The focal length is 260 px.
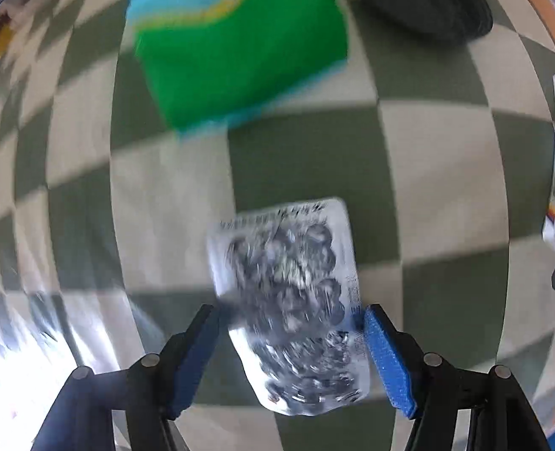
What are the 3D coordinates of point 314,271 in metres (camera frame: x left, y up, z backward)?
(-0.017, -0.021, -0.114)

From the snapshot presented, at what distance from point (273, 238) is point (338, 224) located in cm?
2.9

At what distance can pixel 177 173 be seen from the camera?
13.5cm

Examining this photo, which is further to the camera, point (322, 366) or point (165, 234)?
point (165, 234)

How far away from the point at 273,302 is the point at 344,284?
34mm

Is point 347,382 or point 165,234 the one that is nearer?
point 347,382

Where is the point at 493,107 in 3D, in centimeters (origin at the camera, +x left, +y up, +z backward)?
(-14.8, 8.5, -11.9)

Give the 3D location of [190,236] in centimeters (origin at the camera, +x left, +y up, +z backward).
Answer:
(4.8, -0.6, -13.6)

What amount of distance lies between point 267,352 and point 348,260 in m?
0.060

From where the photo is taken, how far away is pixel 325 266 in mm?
114

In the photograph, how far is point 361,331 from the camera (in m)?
0.116

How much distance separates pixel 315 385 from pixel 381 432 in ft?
0.291

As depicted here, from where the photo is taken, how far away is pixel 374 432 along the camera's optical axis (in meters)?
0.134

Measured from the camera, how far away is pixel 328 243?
114 millimetres

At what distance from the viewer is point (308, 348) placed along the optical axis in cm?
11.5

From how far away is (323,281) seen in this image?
11.4 centimetres

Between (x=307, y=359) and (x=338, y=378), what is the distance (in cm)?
2.2

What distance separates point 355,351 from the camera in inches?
4.52

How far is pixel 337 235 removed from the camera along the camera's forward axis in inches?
4.48

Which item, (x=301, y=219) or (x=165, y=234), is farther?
(x=165, y=234)

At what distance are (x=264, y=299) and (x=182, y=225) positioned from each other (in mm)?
61
